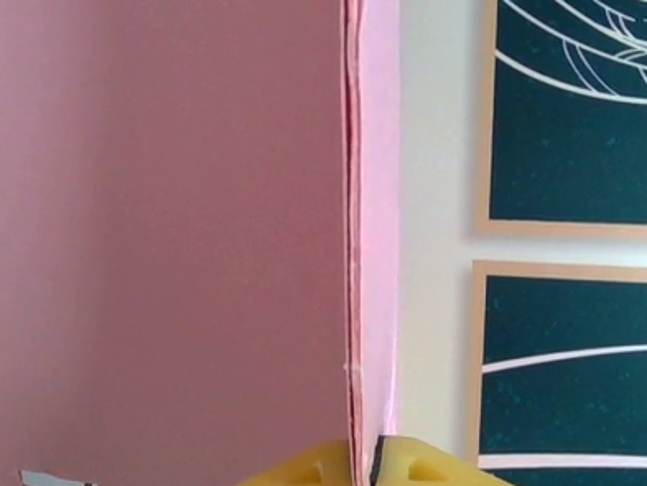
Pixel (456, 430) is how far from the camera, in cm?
50.0 cm
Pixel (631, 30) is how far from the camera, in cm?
47.9 cm
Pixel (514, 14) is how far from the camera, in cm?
50.0 cm
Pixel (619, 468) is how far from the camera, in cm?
47.0 cm
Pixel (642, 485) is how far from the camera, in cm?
46.6 cm
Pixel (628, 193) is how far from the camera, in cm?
47.6 cm
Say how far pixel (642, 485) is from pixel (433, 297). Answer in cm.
20.6 cm
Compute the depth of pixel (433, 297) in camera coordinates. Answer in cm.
50.7 cm
